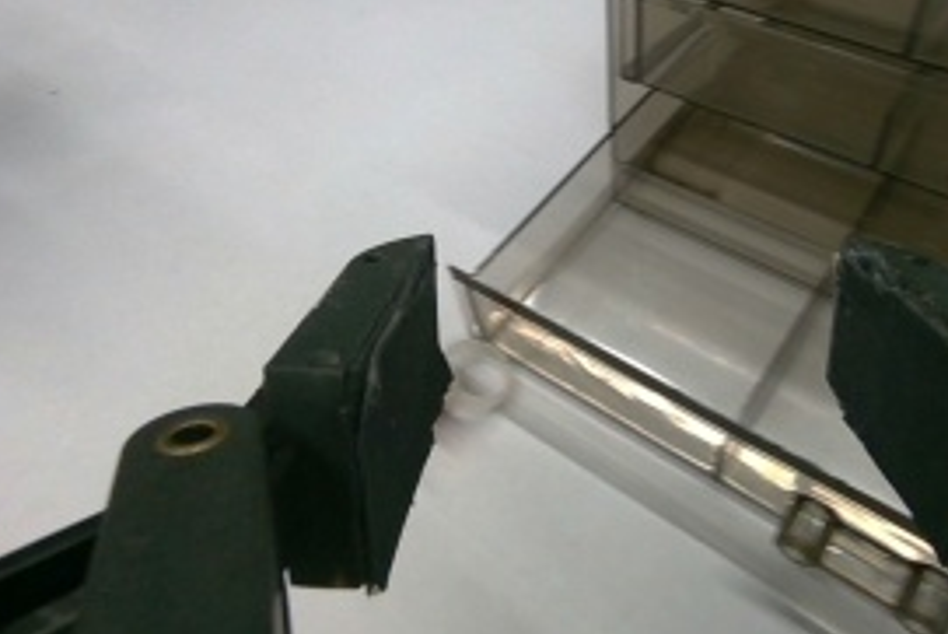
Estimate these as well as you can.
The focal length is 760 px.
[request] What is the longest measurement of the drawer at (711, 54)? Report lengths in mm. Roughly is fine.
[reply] ~76 millimeters.
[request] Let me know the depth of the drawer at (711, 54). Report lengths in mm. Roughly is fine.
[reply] ~204 millimeters.
